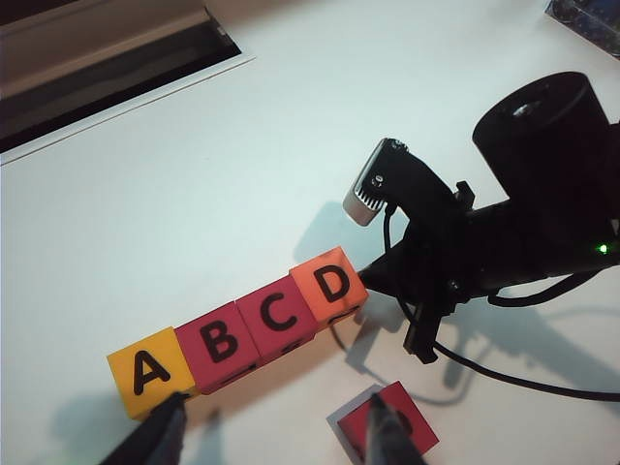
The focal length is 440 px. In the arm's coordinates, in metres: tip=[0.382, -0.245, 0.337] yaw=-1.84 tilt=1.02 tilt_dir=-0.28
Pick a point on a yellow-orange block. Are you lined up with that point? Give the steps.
Yellow-orange block: at (148, 370)
Where the gripper would land if it went straight down: (293, 462)
Gap right in the image ~ -0.110 m
Gap up in the image ~ 0.057 m
Image right, in the arm's axes = (cos(yaw), sin(yaw)) = (cos(-1.84), sin(-1.84)) = (-0.266, -0.964)
Image up, in the arm's axes = (-sin(yaw), cos(yaw)) = (0.964, -0.266)
Move = gap right * image right + gap up * image up = -0.110 * (-0.266, -0.964) + 0.057 * (0.964, -0.266) = (0.084, 0.091) m
New position = tip + move = (0.382, -0.245) + (0.084, 0.091) = (0.466, -0.154) m
Distance to move = sqrt(0.084**2 + 0.091**2) = 0.124 m
Lined up (within 0.02 m)? 0.124 >= 0.02, so no
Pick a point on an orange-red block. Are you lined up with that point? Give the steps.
Orange-red block: at (331, 285)
Where the gripper would land if it went straight down: (293, 462)
Gap right in the image ~ 0.026 m
Gap up in the image ~ 0.130 m
Image right, in the arm's axes = (cos(yaw), sin(yaw)) = (cos(-1.84), sin(-1.84)) = (-0.266, -0.964)
Image up, in the arm's axes = (-sin(yaw), cos(yaw)) = (0.964, -0.266)
Move = gap right * image right + gap up * image up = 0.026 * (-0.266, -0.964) + 0.130 * (0.964, -0.266) = (0.118, -0.060) m
New position = tip + move = (0.382, -0.245) + (0.118, -0.060) = (0.500, -0.305) m
Distance to move = sqrt(0.118**2 + (-0.060)**2) = 0.132 m
Lined up (within 0.02 m)? 0.132 >= 0.02, so no
